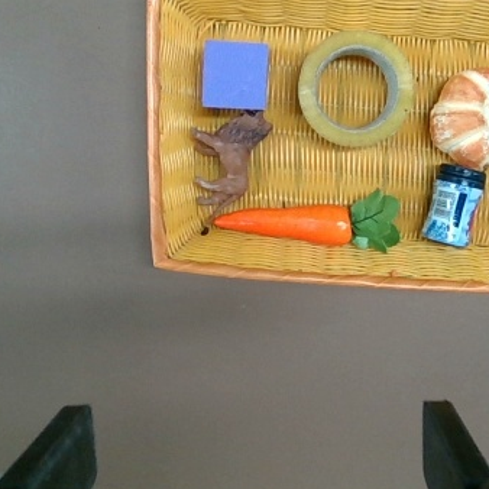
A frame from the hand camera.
Prompt: Which way should I slide the crop box to centre the tape, left or right?
Response: right

Prompt: If a cover slid in from the right edge of the image, would the croissant be hidden before or after the tape?
Response: before

Prompt: Swiping the croissant away from the gripper: left or right, from the camera's view?
Response: right

Prompt: In standard image coordinates, where y grows downward, which of the tape or the croissant has the smaller y value?
Response: the tape

